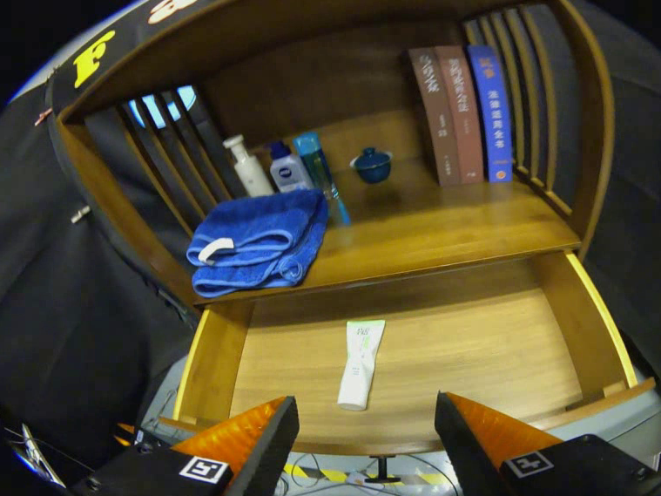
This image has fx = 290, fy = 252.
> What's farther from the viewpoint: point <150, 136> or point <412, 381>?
point <150, 136>
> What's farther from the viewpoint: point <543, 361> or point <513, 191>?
point <513, 191>
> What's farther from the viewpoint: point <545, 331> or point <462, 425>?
point <545, 331>
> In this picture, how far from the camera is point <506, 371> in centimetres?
25.5
